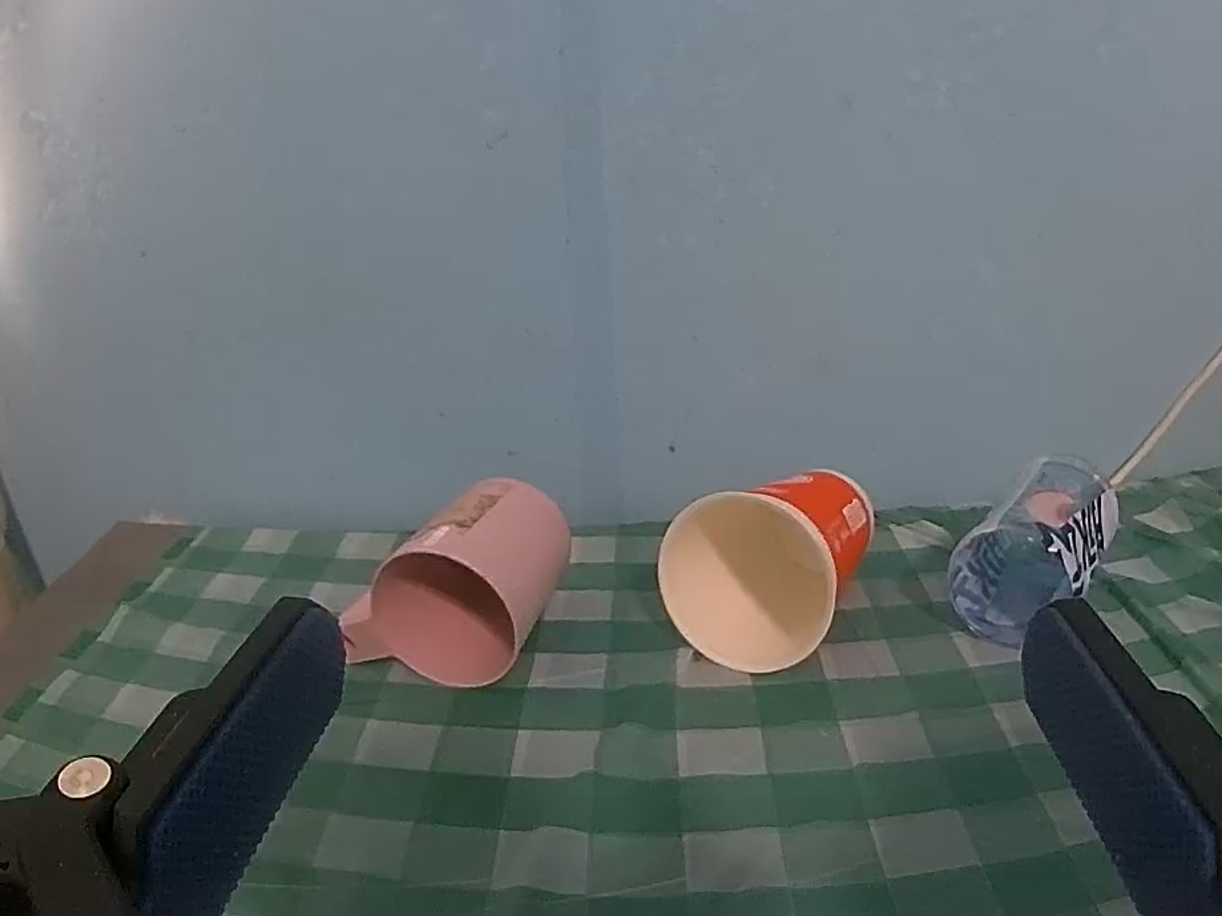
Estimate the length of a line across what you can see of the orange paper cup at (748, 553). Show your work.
Actual size ~ 8.3 cm
Endpoints: (675, 520), (837, 594)
Apparent size = sqrt((837 - 675)**2 + (594 - 520)**2) = 178 px
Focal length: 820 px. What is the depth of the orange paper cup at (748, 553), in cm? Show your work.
Distance = focal length * actual size / apparent size = 820 * 8.3 / 178 = 38.2 cm
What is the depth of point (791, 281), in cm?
48.8
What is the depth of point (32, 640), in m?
0.340
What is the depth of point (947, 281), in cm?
49.3
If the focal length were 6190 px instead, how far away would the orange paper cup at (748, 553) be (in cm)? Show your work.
Distance = focal length * actual size / apparent size = 6190 * 8.3 / 178 = 288.6 cm
